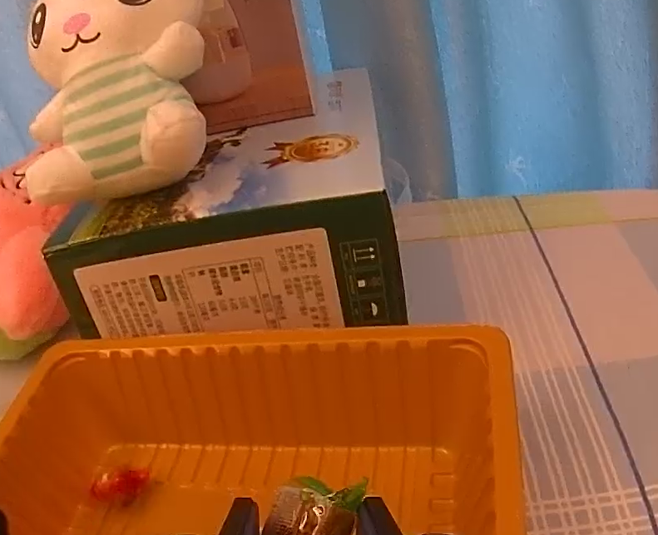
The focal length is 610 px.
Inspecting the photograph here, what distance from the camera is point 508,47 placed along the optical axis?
59.0 cm

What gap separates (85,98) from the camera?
327 millimetres

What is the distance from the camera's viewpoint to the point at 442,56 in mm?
556

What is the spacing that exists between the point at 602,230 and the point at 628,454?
0.23m

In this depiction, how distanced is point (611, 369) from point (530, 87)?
1.169 ft

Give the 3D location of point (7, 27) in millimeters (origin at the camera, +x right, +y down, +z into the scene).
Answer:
(-388, -312, 659)

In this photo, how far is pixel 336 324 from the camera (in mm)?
354

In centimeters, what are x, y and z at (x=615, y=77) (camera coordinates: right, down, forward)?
(27.3, -19.1, 53.9)

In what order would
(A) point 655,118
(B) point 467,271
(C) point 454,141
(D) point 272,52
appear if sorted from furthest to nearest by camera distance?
(C) point 454,141
(A) point 655,118
(B) point 467,271
(D) point 272,52

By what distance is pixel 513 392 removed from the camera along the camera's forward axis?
26.4cm

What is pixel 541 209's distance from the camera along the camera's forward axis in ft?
1.72

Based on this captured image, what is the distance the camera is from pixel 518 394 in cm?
34.9

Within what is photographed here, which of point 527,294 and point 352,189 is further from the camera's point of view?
point 527,294

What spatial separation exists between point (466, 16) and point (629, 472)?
0.44m

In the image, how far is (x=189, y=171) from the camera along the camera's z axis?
346mm

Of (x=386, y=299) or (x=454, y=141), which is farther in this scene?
(x=454, y=141)

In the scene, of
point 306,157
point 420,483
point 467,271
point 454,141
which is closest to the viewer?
point 420,483

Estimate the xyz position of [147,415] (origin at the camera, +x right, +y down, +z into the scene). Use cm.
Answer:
(-10.8, 8.6, 35.3)

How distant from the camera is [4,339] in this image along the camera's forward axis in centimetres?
43.2

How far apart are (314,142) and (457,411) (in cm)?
18.5

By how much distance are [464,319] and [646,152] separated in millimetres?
296

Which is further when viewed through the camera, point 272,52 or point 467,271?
point 467,271

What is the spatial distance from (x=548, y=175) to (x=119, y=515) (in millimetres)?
529
